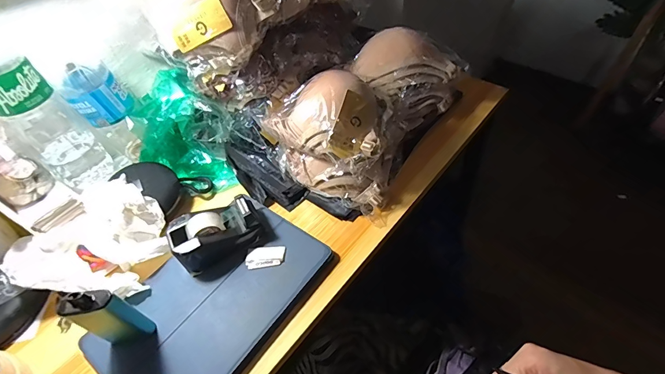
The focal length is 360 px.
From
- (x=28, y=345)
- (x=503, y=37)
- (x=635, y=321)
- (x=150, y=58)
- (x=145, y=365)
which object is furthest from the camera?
(x=503, y=37)

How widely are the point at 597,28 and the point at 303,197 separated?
56.54 inches

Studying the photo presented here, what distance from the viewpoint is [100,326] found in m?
0.36

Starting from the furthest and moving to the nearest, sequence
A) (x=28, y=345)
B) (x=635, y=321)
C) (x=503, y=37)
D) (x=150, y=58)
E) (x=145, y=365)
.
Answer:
(x=503, y=37) → (x=635, y=321) → (x=150, y=58) → (x=28, y=345) → (x=145, y=365)

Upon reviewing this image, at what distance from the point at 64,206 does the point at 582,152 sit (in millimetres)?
1763

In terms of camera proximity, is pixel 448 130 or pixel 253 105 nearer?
pixel 253 105

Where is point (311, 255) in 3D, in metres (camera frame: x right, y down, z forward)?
(-0.024, 0.080, 0.418)

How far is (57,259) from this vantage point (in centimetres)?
42.1

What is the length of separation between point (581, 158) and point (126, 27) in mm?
1699

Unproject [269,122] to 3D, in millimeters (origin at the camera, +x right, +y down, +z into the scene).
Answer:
(-80, -83, 461)

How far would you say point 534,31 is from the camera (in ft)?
4.88

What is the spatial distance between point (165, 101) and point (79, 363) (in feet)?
1.07

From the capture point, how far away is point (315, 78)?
452 mm

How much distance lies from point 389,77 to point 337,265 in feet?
0.84

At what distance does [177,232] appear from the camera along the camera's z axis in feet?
1.35

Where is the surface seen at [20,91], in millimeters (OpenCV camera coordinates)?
(-321, -98, 381)

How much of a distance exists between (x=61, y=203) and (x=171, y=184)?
0.406ft

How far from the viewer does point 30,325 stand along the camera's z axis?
414mm

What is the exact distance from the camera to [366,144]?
0.42 meters

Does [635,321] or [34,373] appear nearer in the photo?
[34,373]

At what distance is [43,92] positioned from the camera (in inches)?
15.79

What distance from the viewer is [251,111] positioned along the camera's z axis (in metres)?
0.50

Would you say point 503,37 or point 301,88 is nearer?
point 301,88
